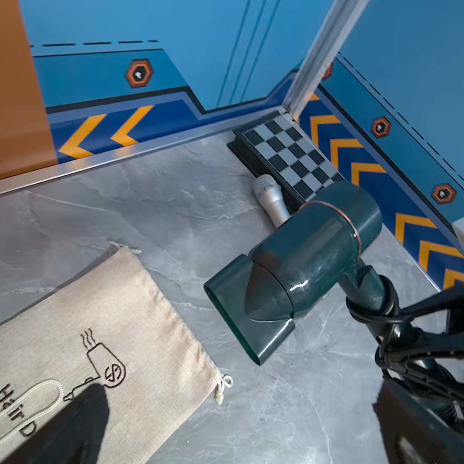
Which of the grey microphone and the beige cloth bag seen at (106, 333) sits nearer to my fingertips?
Options: the grey microphone | the beige cloth bag
the beige cloth bag

